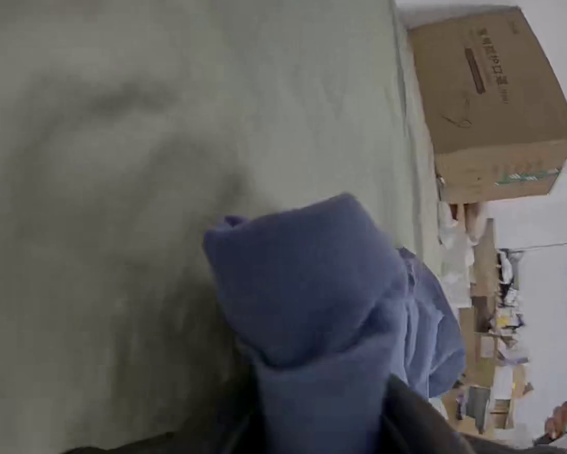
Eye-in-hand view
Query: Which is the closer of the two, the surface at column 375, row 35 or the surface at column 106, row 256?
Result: the surface at column 106, row 256
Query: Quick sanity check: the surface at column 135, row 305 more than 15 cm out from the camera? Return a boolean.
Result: false
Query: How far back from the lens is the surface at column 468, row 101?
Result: 77.2 cm
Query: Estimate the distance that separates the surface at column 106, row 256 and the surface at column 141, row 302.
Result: 1.9 cm
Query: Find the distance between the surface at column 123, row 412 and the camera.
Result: 7.3 cm
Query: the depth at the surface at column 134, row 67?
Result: 8.8 cm
